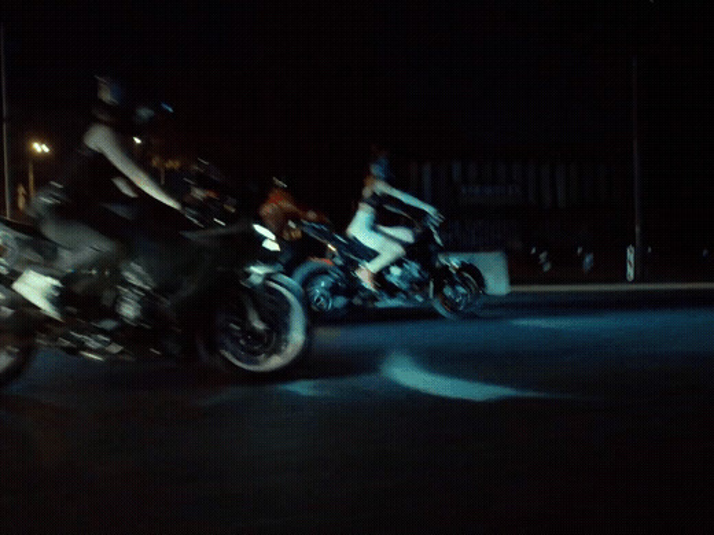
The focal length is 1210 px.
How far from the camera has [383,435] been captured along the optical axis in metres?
6.97

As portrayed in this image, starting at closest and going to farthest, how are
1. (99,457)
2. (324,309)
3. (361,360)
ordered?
(99,457) < (361,360) < (324,309)

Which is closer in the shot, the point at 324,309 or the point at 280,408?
the point at 280,408

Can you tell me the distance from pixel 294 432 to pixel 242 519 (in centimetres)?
193

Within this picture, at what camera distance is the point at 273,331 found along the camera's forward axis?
8953 mm

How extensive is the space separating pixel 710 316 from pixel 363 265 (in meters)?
4.20

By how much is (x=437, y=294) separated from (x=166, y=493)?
30.6 feet

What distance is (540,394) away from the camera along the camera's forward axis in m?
8.44

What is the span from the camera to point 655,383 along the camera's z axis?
890 cm

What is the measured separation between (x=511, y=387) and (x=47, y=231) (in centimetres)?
347

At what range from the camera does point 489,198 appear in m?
35.6

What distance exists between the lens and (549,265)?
32.0 m

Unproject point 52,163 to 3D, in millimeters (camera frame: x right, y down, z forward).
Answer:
(-8394, -2862, 33045)

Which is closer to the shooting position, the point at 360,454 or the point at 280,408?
the point at 360,454

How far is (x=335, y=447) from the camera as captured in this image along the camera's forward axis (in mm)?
6640

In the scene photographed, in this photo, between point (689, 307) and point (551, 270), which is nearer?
point (689, 307)

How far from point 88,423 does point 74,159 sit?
186 cm

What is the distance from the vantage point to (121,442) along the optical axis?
679cm

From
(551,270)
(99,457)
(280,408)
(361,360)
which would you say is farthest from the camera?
(551,270)

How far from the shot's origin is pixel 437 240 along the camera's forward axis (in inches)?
579

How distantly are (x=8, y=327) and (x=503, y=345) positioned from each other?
5078mm

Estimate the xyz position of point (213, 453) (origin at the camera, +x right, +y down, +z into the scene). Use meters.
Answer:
(-0.78, 1.01, 6.50)

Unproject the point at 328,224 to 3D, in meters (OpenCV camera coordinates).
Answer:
(-0.33, -0.51, 14.15)
